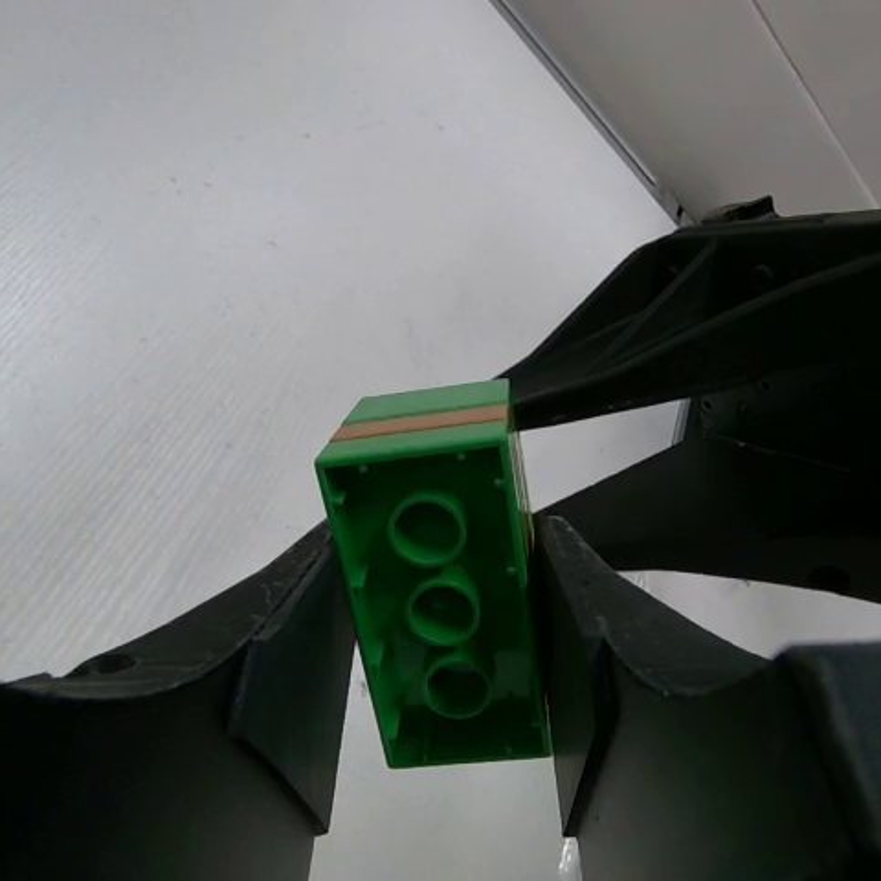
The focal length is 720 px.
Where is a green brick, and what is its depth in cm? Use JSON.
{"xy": [424, 505], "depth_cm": 12.3}
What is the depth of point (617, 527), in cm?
17.5
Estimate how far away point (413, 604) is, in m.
0.126
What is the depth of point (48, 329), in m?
0.315
